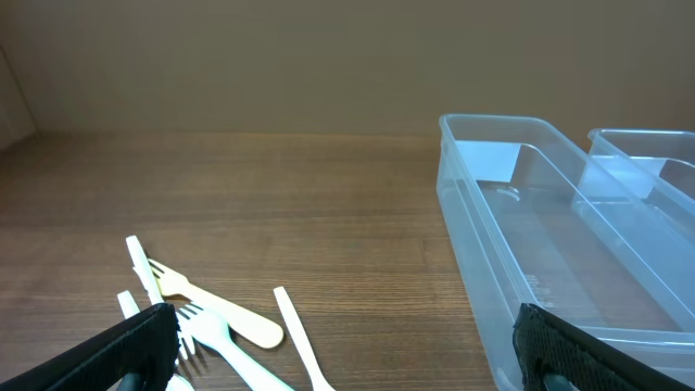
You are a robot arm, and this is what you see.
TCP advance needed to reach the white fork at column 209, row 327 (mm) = 125
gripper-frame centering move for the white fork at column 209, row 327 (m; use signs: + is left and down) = [0.11, 0.13]
